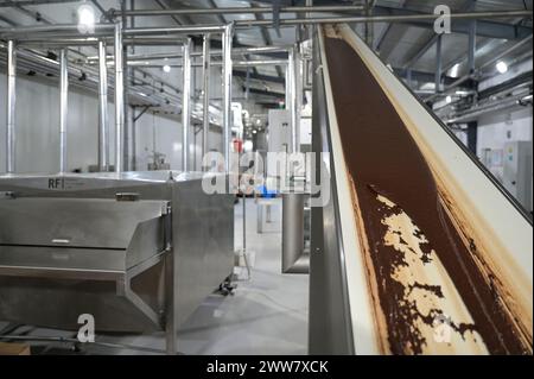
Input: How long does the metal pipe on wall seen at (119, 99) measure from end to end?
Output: 132 cm
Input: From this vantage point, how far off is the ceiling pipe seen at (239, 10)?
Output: 410 cm
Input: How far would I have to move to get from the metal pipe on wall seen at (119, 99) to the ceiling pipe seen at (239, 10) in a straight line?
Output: 129 cm
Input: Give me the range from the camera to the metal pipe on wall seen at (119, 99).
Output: 423 cm
